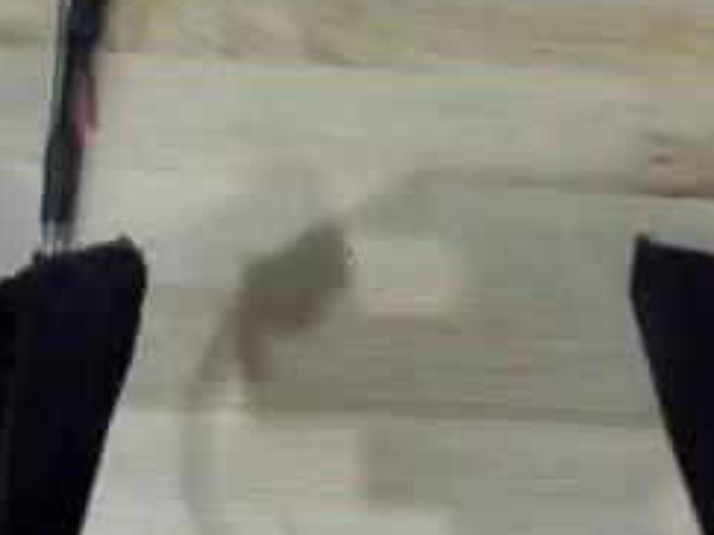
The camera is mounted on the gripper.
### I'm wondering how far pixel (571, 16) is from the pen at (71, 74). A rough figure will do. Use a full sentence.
A string stretched from the pen at (71, 74) to pixel (571, 16) would measure 20 cm.

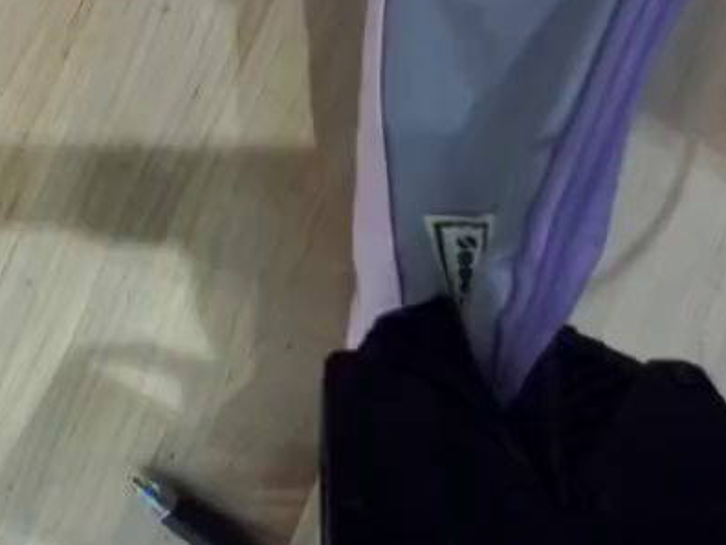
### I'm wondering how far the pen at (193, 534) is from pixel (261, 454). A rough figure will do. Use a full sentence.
A string stretched from pixel (261, 454) to the pen at (193, 534) would measure 4 cm.

